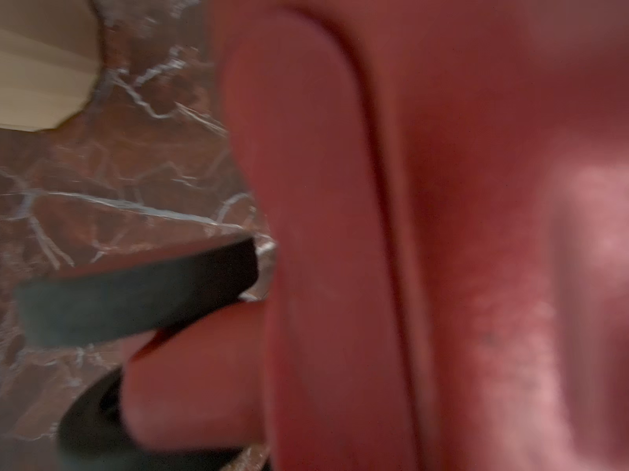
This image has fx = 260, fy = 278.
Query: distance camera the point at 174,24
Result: About 26.4 cm
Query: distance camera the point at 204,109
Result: About 26.5 cm
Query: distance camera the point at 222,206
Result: About 26.7 cm
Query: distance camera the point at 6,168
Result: About 27.9 cm
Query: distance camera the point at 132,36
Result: About 26.7 cm
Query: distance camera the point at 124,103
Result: About 26.9 cm
